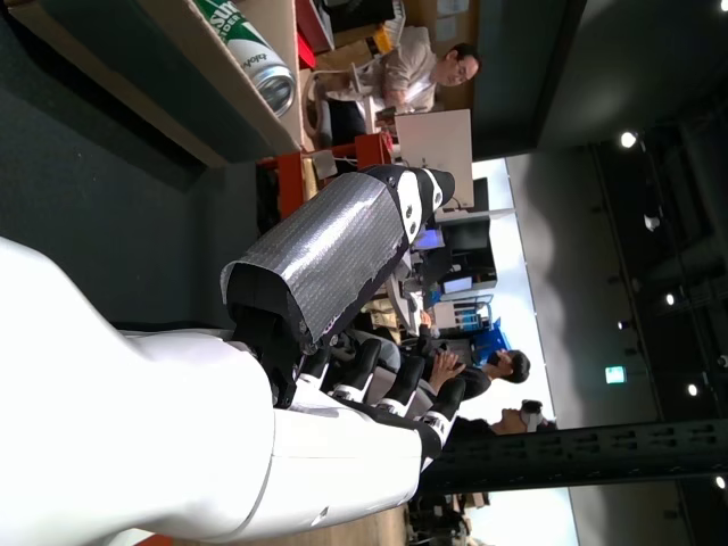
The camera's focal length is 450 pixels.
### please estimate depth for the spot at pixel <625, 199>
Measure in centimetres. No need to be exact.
Around 541 cm.

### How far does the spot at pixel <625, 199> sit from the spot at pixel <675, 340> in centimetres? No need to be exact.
Around 176 cm.

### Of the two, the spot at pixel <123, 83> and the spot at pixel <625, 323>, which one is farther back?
The spot at pixel <625, 323>.

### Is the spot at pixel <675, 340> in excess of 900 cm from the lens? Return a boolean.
False

